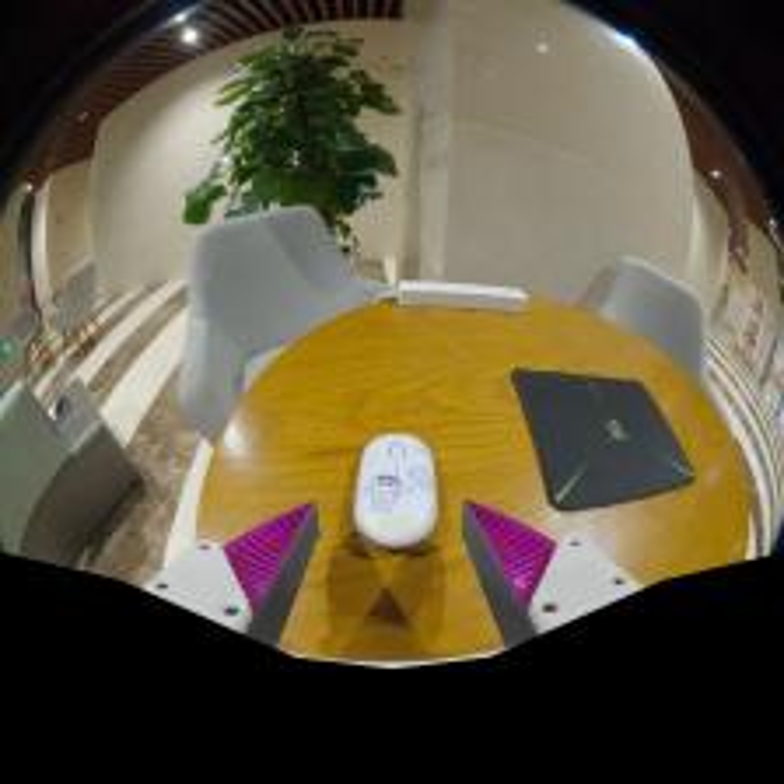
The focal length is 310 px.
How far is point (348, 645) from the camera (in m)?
0.141
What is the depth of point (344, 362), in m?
0.377
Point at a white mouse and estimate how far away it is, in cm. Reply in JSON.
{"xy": [397, 502], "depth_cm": 20.5}
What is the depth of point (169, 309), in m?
2.365
